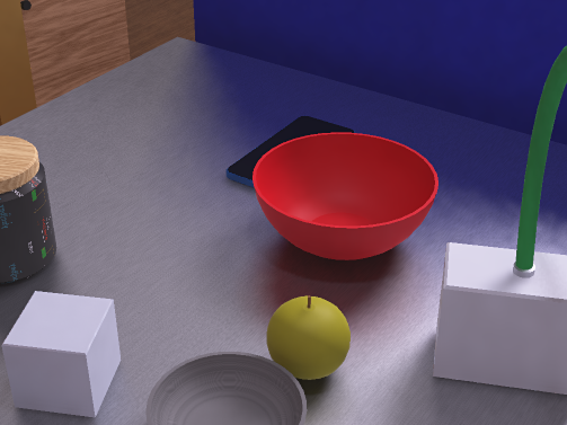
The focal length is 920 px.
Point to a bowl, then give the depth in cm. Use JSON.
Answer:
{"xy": [344, 193], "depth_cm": 90.2}

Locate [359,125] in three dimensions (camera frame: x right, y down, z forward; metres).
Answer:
(0.086, -0.099, 1.049)

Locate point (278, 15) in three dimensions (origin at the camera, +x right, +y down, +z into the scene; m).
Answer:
(-0.006, -0.263, 1.219)

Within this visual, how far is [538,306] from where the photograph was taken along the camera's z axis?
0.651m

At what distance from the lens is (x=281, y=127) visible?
3.428 ft

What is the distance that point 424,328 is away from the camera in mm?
754

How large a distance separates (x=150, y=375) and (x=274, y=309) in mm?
125

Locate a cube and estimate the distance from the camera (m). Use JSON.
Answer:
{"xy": [62, 353], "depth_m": 0.636}

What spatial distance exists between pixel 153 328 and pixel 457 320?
9.70 inches

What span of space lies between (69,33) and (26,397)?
201.0 centimetres

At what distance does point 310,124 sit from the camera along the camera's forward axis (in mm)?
1034

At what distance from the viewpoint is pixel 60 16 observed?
8.157 ft

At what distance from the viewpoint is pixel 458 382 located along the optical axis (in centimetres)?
70.2

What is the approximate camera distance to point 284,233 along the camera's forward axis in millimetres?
801

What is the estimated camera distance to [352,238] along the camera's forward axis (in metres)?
0.768
